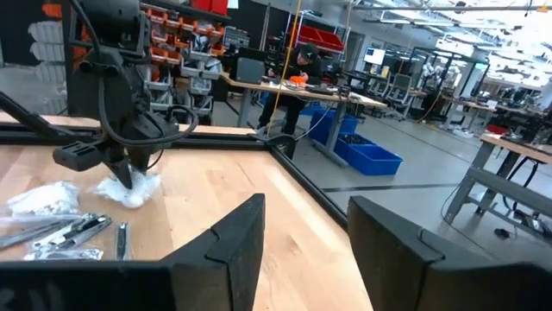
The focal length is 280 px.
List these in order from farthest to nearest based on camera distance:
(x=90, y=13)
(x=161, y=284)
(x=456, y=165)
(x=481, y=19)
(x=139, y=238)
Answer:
(x=481, y=19)
(x=456, y=165)
(x=139, y=238)
(x=90, y=13)
(x=161, y=284)

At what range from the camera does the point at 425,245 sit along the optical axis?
6.4 centimetres

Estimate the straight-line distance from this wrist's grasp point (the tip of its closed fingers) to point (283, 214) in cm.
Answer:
42.5

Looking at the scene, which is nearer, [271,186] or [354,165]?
[271,186]

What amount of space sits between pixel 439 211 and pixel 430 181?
0.750m

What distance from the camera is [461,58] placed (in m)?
5.270

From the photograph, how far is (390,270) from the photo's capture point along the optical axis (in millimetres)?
72

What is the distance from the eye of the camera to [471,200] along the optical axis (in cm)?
249.6

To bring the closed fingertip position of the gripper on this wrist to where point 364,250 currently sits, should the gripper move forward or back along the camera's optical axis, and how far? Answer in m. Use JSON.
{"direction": "back", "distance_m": 0.022}

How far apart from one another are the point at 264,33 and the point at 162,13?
8.905ft

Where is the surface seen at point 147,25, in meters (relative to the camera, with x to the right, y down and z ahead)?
(-0.169, -0.171, 0.360)

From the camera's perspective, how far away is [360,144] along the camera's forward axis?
3550 millimetres

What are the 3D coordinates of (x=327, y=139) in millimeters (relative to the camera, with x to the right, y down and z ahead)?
(629, -216, 3510)

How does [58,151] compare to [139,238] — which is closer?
[58,151]

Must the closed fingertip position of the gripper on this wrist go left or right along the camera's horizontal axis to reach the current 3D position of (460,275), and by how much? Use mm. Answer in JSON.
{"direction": "right", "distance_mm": 22}

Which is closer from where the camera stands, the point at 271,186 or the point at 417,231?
the point at 417,231

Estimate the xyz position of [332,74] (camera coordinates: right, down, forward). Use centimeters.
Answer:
(71.7, -106.4, 361.6)

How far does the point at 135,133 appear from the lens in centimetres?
37.3

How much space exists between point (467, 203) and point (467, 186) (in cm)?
48.7

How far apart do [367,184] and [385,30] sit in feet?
13.340

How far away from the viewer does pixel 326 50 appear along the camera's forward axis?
3935mm

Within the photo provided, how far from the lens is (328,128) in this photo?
353.4 centimetres

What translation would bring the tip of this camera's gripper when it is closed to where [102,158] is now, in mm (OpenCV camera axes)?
(-243, -16, 258)

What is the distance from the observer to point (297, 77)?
112.09 inches

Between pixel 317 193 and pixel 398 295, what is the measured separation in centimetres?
54.0

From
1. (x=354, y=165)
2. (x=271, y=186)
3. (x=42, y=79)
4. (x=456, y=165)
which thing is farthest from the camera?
(x=456, y=165)

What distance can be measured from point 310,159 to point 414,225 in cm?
318.6
